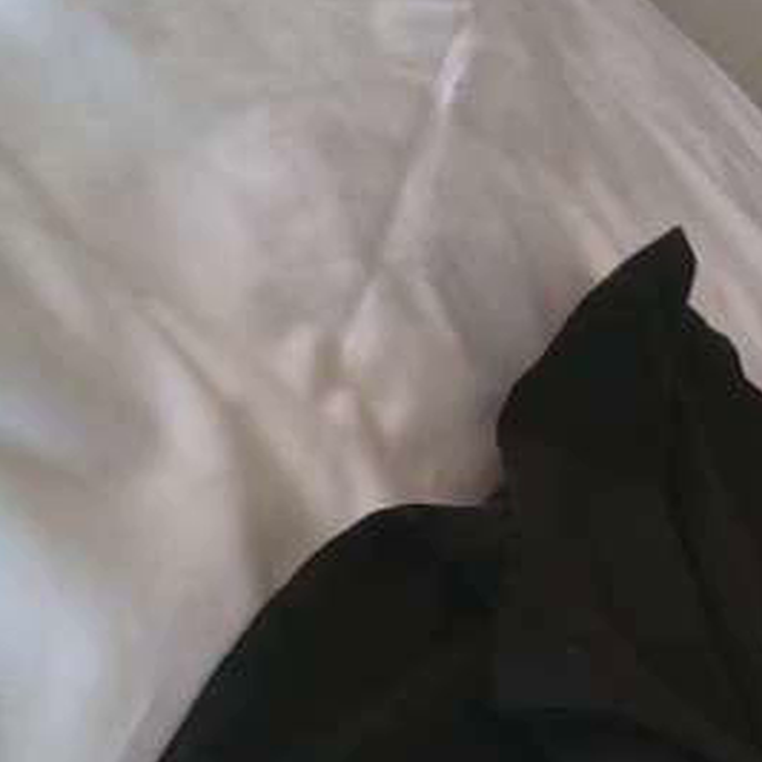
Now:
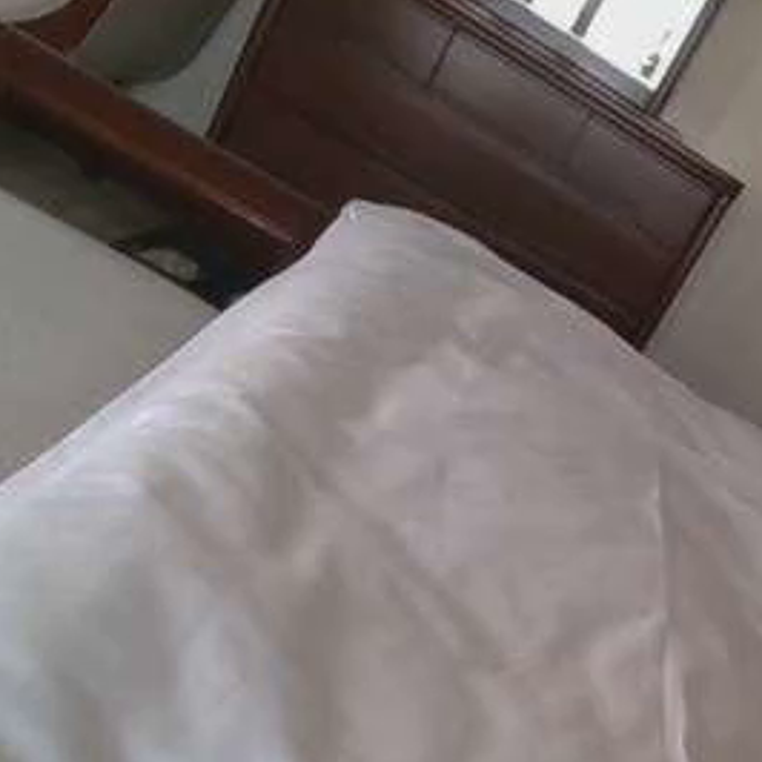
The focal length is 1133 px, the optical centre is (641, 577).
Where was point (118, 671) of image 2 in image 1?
out of view
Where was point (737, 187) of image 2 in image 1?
out of view
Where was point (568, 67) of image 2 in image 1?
out of view
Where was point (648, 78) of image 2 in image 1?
out of view
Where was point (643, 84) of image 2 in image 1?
out of view
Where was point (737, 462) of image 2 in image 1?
out of view
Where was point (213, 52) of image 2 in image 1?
out of view
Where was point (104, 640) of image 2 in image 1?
out of view
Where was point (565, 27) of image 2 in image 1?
out of view
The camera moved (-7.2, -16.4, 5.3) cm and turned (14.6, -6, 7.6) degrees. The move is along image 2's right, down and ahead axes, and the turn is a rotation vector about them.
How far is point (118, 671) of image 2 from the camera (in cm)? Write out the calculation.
Same point in image 1: out of view, so can't triangulate
Depth by eye ≈ 37.1 cm
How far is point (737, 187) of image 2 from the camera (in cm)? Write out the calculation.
Same point in image 1: out of view, so can't triangulate
Depth by eye ≈ 275.2 cm
